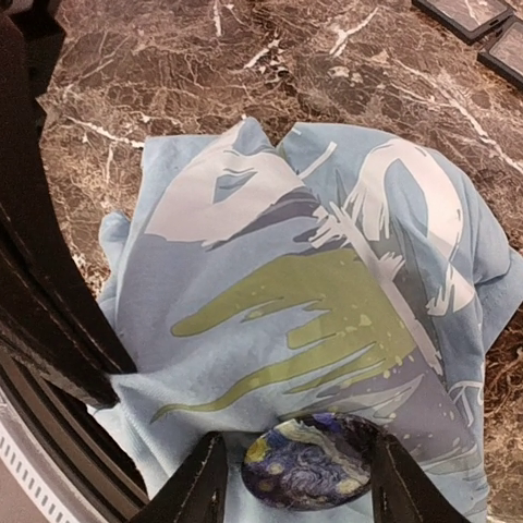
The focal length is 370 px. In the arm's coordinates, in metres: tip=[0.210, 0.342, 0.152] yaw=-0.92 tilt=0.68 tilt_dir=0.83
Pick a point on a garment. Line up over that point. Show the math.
Garment: at (327, 271)
Going straight down, the gripper lands at: (300, 451)
Offset right in the picture: about 0.007 m
Offset up in the picture: about 0.052 m
Picture right, in the arm's axes = (cos(yaw), sin(yaw)) = (cos(-0.92), sin(-0.92)) = (0.606, -0.796)
Picture up, in the arm's axes = (-sin(yaw), cos(yaw)) = (0.796, 0.606)
Move = offset right * picture right + offset up * picture up = 0.007 * (0.606, -0.796) + 0.052 * (0.796, 0.606) = (0.046, 0.026) m
New position = tip + move = (0.210, 0.342) + (0.046, 0.026) = (0.256, 0.368) m
Length of the move = sqrt(0.046^2 + 0.026^2) = 0.053 m
Lined up to begin with (within 0.02 m)? 0.053 >= 0.02, so no
